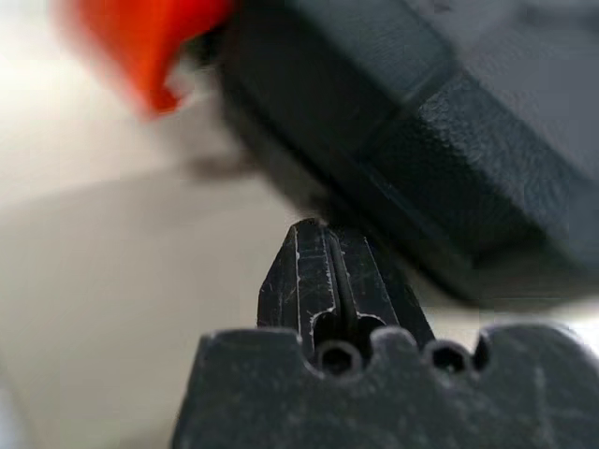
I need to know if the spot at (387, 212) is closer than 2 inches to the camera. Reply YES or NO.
NO

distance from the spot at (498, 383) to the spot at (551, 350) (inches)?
0.4 inches

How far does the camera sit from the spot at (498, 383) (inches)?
1.9 inches

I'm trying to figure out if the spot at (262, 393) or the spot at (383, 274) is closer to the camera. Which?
the spot at (262, 393)

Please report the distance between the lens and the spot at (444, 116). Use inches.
2.3 inches

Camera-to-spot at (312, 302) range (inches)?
2.4 inches

